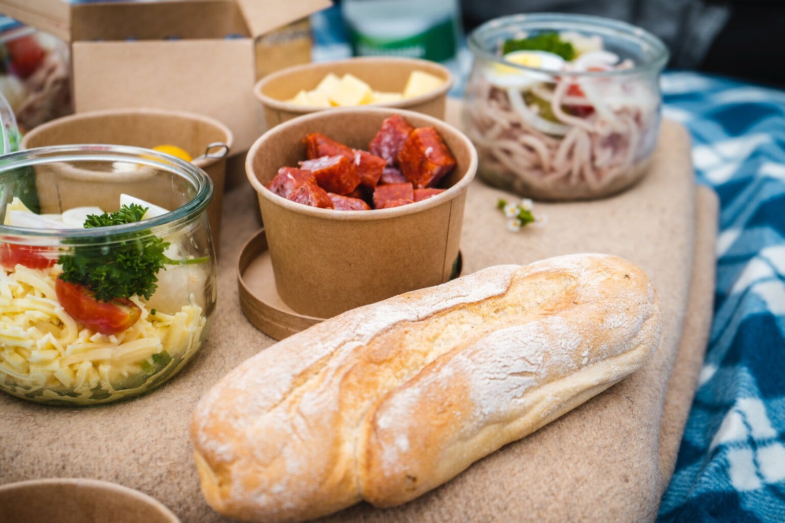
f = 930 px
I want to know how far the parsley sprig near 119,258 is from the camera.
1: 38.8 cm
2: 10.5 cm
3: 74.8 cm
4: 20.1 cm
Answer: 1: 38.8 cm
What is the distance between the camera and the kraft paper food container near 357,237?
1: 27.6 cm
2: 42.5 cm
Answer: 2: 42.5 cm
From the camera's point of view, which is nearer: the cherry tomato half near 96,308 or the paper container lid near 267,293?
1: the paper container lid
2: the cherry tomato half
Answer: 2: the cherry tomato half
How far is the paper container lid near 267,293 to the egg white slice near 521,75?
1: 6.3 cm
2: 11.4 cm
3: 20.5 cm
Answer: 3: 20.5 cm
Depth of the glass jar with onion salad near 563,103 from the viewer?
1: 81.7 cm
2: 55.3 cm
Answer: 2: 55.3 cm
